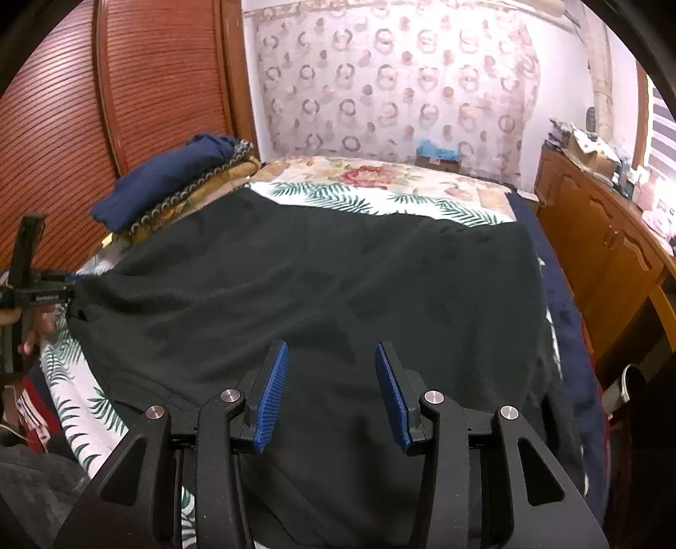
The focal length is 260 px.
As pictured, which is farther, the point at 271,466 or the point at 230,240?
the point at 230,240

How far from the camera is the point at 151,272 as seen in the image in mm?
248

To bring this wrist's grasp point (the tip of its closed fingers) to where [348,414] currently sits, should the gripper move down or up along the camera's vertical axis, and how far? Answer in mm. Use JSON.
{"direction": "down", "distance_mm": 46}

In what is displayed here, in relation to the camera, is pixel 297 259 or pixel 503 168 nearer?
pixel 297 259

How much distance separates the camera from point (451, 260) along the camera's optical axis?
0.222 m

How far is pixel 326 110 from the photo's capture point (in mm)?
1817

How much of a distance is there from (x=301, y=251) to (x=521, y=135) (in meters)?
2.127

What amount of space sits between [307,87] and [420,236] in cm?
214.8

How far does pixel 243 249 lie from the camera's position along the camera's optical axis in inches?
10.72

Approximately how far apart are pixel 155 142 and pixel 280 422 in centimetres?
113.8

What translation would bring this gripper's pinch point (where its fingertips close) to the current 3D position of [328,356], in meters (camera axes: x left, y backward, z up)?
(0.004, -0.048, -0.018)

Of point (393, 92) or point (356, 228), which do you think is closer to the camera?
point (356, 228)

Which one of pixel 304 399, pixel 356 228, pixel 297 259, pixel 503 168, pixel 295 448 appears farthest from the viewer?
pixel 503 168

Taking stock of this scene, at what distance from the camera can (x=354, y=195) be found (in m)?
0.398

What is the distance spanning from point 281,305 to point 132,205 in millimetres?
297

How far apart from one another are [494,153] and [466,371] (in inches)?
82.67

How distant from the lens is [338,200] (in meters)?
0.389

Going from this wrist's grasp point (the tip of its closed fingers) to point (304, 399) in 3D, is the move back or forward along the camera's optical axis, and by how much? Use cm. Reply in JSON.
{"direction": "forward", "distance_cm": 2.3}

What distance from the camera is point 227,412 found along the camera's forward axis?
0.066m

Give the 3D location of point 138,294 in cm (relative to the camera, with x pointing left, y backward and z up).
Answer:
(20.6, -22.0, -1.7)

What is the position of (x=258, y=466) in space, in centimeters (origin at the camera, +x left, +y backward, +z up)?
(4.2, -11.4, -10.6)

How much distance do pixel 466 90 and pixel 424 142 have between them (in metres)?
0.570

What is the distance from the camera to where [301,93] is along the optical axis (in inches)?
69.53

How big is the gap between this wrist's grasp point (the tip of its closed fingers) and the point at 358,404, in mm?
47

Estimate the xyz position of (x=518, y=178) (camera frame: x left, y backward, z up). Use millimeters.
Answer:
(-1504, -1596, 815)

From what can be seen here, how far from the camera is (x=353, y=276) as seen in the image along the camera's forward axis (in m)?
0.233

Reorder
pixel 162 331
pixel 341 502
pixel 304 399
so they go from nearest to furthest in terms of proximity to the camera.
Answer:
pixel 341 502 → pixel 304 399 → pixel 162 331
